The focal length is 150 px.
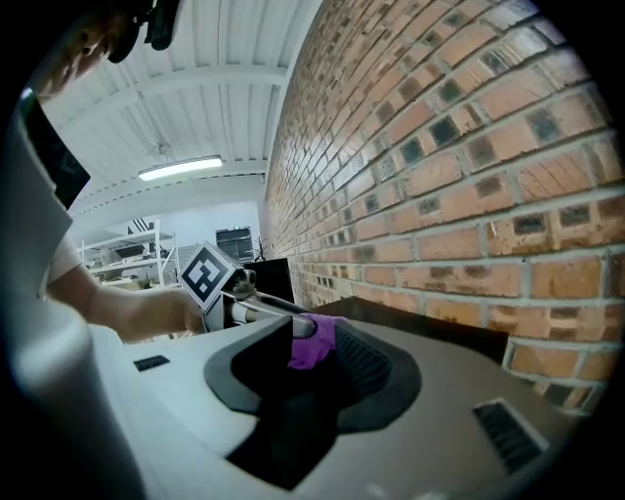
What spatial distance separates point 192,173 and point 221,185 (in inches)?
22.89

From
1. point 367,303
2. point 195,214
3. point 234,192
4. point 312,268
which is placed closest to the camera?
point 367,303

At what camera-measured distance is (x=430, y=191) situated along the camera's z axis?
21.1cm

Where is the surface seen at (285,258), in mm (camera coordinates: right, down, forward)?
(-218, 96, 1125)

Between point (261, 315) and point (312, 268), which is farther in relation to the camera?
point (312, 268)

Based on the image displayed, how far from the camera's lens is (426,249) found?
236mm

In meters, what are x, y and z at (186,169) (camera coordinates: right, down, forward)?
(-1.660, -0.996, 1.425)

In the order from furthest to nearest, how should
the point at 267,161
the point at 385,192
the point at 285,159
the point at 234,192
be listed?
the point at 234,192 > the point at 267,161 > the point at 285,159 > the point at 385,192

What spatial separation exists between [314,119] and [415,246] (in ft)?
2.163

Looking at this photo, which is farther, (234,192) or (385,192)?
(234,192)

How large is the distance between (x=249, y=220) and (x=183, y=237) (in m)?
1.806

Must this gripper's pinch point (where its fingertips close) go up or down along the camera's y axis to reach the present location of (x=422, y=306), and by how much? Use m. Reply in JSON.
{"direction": "down", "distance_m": 0.071}

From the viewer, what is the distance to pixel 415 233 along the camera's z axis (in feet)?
0.832

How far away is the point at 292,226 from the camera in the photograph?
1.110 meters

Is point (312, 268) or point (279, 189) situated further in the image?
point (279, 189)

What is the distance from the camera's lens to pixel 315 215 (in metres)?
0.681

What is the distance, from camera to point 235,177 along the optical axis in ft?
8.402

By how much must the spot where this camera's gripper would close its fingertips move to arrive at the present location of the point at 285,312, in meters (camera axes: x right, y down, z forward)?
(-0.029, 0.033, 0.071)

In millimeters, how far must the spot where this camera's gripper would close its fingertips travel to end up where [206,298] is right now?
128

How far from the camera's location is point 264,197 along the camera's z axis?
9.150 feet

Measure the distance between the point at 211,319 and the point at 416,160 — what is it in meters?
0.406

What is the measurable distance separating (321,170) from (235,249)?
3.806 meters

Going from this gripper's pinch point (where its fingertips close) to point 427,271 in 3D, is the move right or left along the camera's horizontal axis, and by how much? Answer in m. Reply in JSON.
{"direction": "right", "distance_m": 0.223}

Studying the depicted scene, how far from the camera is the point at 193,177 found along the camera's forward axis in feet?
7.047

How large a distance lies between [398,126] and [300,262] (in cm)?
93.6

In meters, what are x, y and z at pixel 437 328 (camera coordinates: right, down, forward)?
(0.209, 0.140, 0.184)

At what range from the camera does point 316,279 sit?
784 millimetres
